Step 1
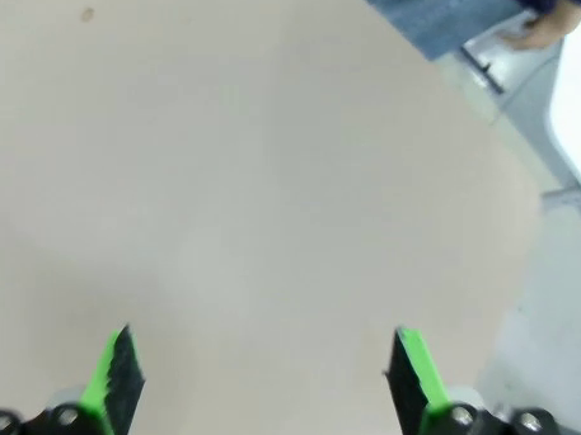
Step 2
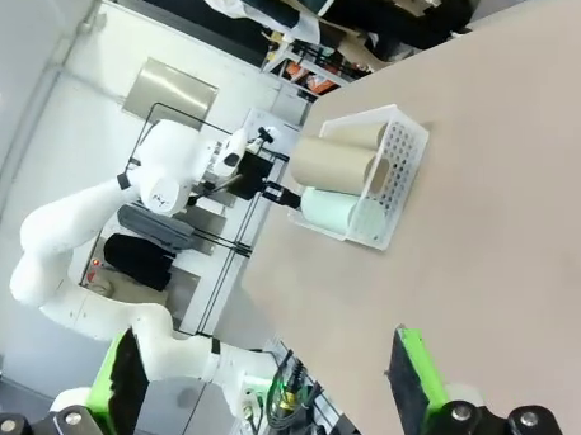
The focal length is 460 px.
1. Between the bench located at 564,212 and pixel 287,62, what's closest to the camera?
the bench located at 564,212
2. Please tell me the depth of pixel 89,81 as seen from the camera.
4068 millimetres
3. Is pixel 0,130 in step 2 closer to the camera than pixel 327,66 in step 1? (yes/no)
no
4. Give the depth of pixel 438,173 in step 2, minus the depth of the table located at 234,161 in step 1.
197 millimetres
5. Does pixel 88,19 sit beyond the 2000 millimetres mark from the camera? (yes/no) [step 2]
yes
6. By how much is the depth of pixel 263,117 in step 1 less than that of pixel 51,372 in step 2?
3722 millimetres
